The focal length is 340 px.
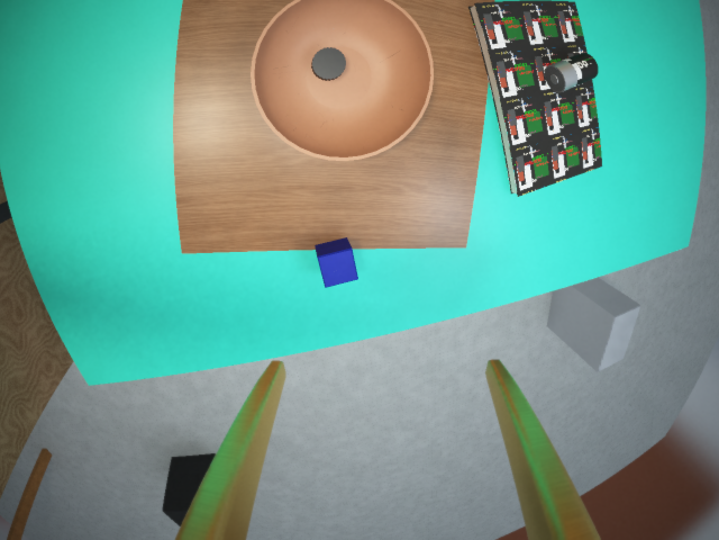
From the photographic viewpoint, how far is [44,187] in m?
0.263

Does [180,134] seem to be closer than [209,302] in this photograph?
Yes

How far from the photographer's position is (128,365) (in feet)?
1.206

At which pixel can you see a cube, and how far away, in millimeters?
(336, 262), 327 millimeters

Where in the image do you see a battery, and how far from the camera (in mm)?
(571, 72), 272 mm

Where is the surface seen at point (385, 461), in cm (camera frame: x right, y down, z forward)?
(13.6, 111.1, 178.3)

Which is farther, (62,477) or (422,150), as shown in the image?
(62,477)

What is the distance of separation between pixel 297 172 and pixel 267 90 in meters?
0.085

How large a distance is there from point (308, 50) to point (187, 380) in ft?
4.679

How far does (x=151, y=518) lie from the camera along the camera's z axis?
1.728 m

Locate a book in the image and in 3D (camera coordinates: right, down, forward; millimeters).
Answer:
(524,96), at (174, -189, 308)

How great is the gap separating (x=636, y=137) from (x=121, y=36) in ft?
2.185

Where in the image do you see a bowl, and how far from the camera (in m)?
(362, 91), 0.294 m

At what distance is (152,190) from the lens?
0.298 metres

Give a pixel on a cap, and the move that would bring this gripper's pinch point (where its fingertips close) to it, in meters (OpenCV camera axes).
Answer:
[328, 63], offset (-0.041, -0.223, 0.131)

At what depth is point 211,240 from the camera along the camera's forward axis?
32.8cm

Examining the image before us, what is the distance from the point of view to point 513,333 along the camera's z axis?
1.555 metres

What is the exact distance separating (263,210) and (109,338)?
0.859 feet

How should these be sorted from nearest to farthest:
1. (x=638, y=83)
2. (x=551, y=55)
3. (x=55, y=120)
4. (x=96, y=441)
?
1. (x=55, y=120)
2. (x=551, y=55)
3. (x=638, y=83)
4. (x=96, y=441)

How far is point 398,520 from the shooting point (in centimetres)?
218.5

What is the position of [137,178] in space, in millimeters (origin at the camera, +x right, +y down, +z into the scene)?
(-224, -90, 289)

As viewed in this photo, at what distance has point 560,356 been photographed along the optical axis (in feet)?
5.659
